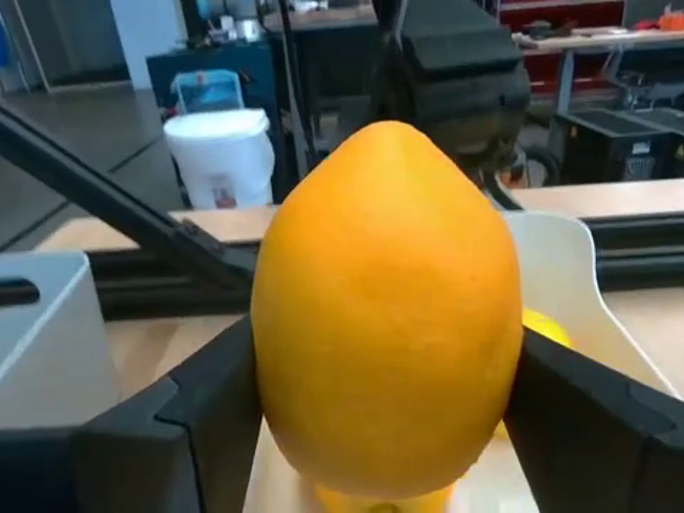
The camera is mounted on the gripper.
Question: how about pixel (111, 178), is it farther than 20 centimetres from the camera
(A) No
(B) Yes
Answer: B

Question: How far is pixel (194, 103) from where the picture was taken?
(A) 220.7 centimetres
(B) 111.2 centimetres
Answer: A

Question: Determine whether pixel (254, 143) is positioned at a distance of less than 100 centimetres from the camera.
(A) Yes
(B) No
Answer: B

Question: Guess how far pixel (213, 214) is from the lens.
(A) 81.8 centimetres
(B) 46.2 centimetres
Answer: B

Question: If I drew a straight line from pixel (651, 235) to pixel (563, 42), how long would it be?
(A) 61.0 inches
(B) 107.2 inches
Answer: B

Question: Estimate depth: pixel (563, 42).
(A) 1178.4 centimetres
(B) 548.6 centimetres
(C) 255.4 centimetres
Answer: C

